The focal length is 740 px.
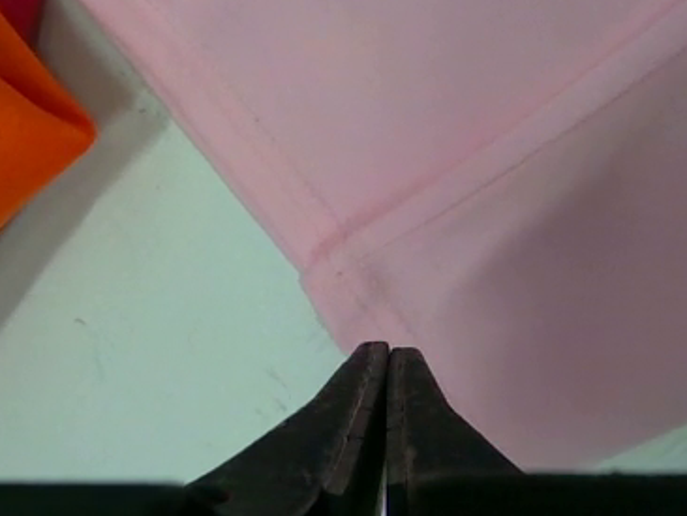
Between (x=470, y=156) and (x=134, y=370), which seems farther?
(x=134, y=370)

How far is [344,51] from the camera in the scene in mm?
182

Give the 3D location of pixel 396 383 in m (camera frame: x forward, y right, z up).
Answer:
(0.117, 0.009, -0.020)

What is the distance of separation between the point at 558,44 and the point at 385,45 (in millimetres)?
42

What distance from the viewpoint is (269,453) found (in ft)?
0.295

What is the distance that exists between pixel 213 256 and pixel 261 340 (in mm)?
30

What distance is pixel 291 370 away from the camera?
8.95 inches

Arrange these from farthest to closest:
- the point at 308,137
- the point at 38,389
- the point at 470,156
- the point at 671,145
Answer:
the point at 38,389 → the point at 308,137 → the point at 470,156 → the point at 671,145

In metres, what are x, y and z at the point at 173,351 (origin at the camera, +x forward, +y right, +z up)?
(0.251, -0.056, -0.031)

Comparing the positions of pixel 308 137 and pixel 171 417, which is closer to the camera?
pixel 308 137

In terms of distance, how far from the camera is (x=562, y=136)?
0.162 m

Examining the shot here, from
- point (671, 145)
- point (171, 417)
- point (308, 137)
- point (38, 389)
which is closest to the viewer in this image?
point (671, 145)

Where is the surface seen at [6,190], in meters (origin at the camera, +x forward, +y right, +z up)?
(0.200, -0.087, 0.017)

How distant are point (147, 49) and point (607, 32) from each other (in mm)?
126

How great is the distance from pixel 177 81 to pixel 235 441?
0.119 metres

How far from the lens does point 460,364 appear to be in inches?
7.71

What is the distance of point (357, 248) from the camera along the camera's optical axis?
0.200 meters

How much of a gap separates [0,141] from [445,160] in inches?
4.35

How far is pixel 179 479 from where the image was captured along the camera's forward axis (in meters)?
0.273

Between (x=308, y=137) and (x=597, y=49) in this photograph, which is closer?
(x=597, y=49)

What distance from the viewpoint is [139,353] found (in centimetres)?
26.0

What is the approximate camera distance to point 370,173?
19.0cm

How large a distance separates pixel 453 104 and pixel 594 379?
76 mm
